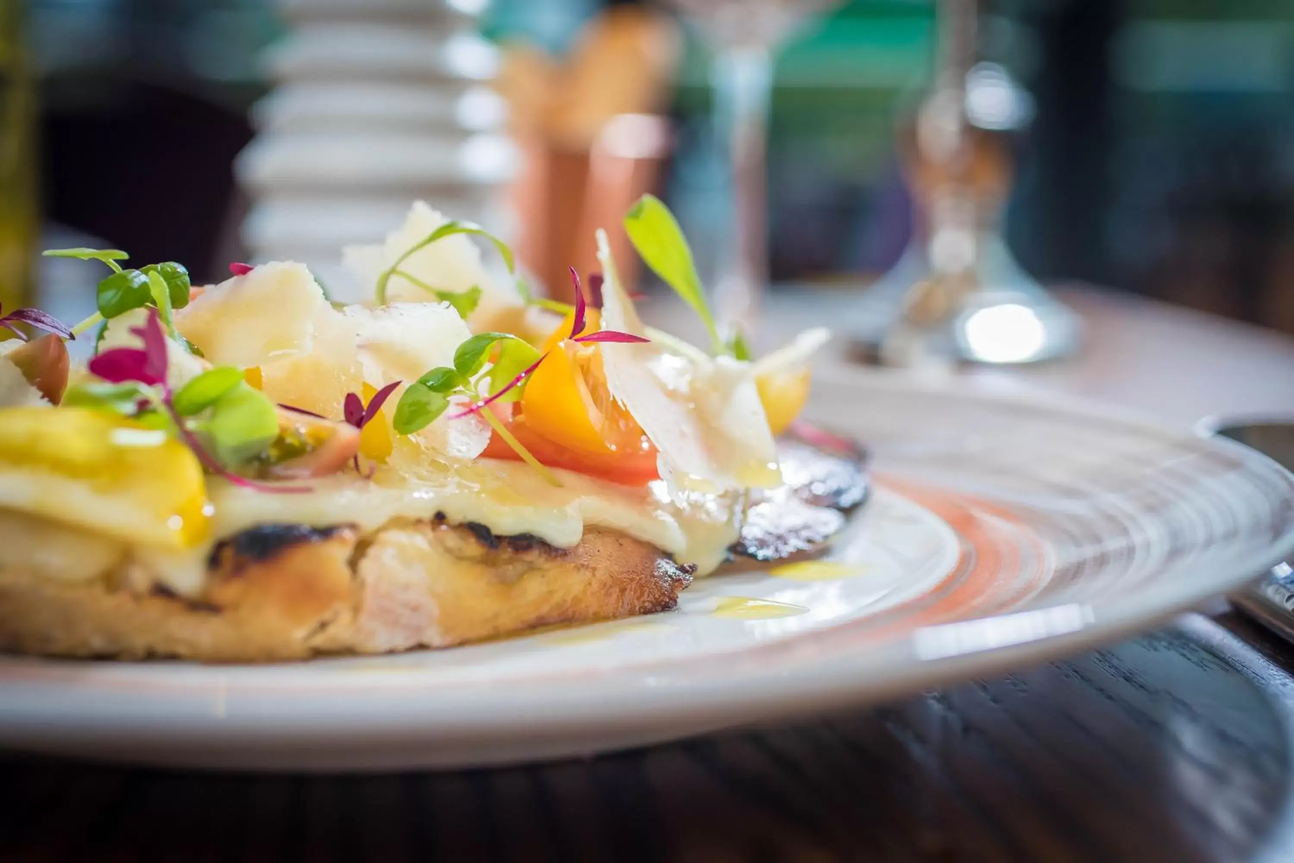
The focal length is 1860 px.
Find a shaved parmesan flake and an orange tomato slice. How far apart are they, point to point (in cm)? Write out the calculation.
Shaved parmesan flake: at (686, 401), depth ≈ 31.3 cm
Orange tomato slice: at (577, 458), depth ≈ 30.3 cm
Gap across the image ≈ 2.0 cm
Depth gap = 31.3 - 30.3 = 1.0 cm
Total distance = √(gap across the image² + depth gap²) = √(2.0² + 1.0²) = 2.2 cm
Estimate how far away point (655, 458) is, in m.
0.31
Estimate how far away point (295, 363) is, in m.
0.29
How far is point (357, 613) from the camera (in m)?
0.27
